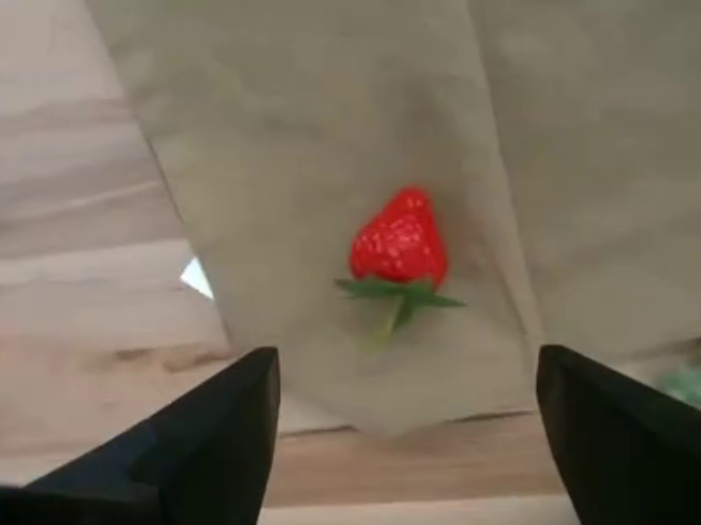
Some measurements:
Estimate how far from the lens the red strawberry seen at (x=400, y=245) is. Roughly is fine. Write numbers in words.
eighteen centimetres

